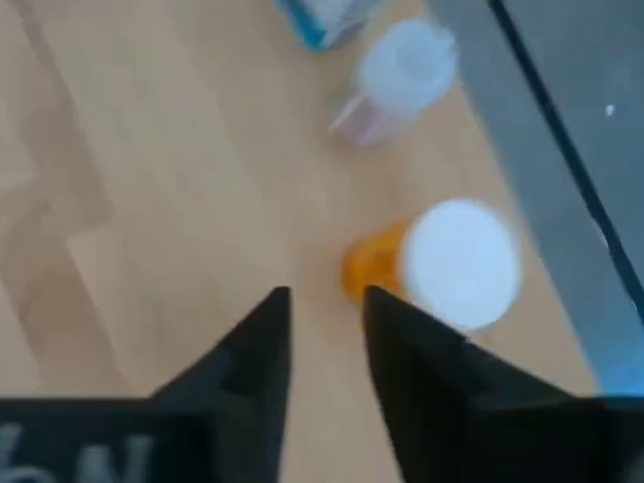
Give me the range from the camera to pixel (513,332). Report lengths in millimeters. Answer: 238 millimetres
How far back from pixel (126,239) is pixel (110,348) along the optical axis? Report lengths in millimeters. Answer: 121 millimetres
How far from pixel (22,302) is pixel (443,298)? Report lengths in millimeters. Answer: 283 millimetres
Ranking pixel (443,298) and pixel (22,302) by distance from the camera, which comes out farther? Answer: pixel (22,302)
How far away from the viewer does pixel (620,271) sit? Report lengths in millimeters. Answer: 1575 millimetres
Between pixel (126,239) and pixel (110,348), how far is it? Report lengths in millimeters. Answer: 160 millimetres
